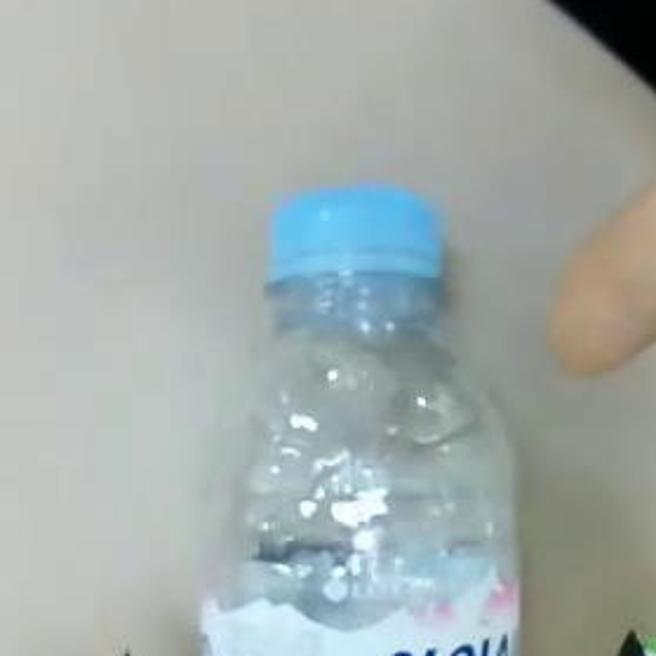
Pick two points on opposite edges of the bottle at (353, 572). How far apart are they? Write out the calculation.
Actual size ≈ 4.9 cm
Edge pixels: (217, 572), (516, 572)
Apparent size = 516 - 217 = 299 px
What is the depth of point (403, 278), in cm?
13.9
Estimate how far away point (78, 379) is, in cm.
17.8
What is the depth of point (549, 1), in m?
0.176
